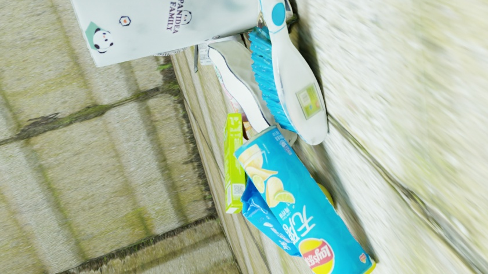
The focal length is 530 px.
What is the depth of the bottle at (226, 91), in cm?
96.7
